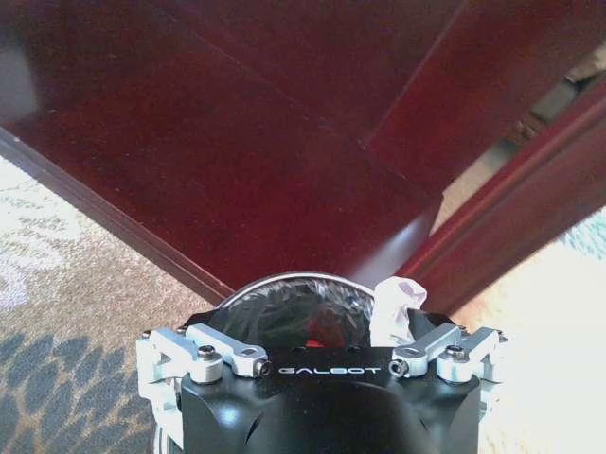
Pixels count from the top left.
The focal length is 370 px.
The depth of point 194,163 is 22.6 in.
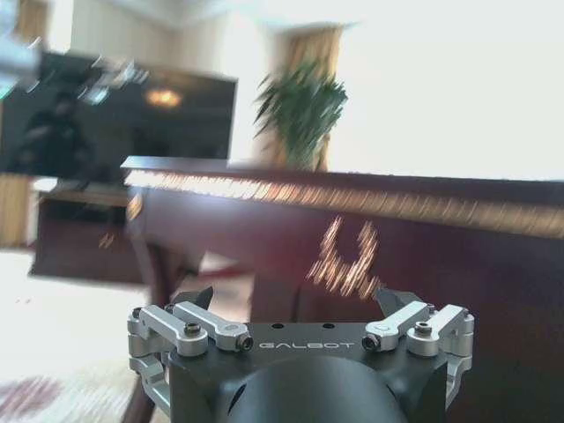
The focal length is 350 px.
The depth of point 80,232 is 93.9 in.
